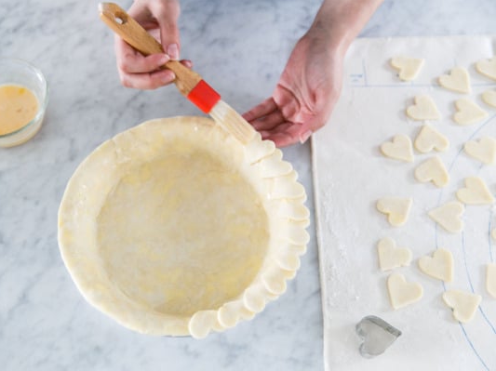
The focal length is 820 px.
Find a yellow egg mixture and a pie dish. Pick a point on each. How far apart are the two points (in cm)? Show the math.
Yellow egg mixture: pixel (5, 110), depth ≈ 87.3 cm
Pie dish: pixel (182, 226), depth ≈ 82.3 cm
Difference in the image plane ≈ 22.7 cm
Depth difference = 87.3 − 82.3 = 5.0 cm
Straight-line distance = √(difference in the image plane² + depth difference²) = √(22.7² + 5.0²) = 23.2 cm
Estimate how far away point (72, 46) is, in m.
0.956
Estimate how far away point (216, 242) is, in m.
0.812
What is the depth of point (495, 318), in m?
0.804
